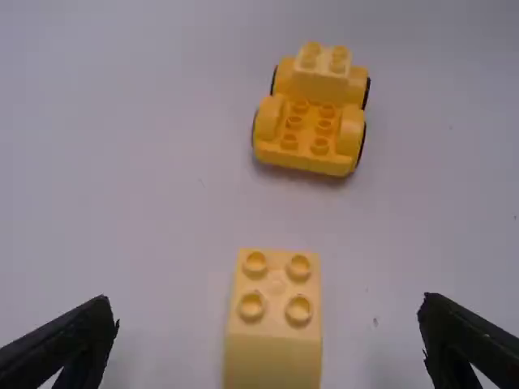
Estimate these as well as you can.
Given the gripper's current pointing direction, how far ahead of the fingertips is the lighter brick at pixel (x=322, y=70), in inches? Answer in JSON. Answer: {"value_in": 4.8}
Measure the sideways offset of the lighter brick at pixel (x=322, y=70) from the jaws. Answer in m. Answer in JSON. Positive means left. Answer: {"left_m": -0.031}
